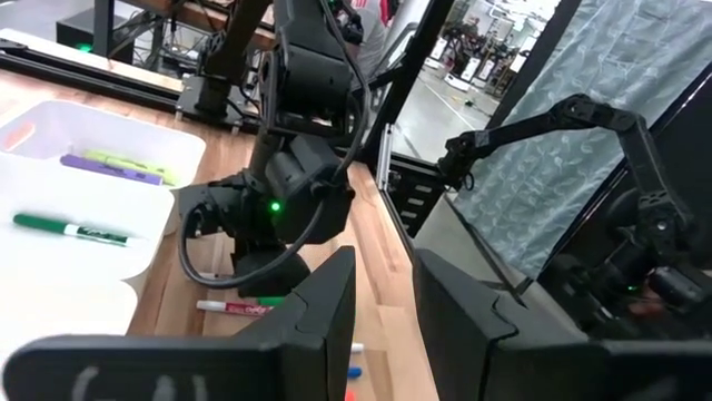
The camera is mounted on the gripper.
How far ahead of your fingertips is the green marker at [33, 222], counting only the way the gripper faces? Around 25.0 centimetres.
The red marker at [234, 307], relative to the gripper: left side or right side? Left.
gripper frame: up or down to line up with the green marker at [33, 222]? Down.
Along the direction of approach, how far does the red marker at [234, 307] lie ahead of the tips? Around 23.8 centimetres.
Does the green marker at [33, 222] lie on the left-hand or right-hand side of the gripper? Left.
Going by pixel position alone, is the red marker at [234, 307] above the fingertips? No.
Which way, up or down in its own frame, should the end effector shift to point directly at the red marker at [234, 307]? Down.
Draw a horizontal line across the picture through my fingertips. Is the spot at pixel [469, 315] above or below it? Below.
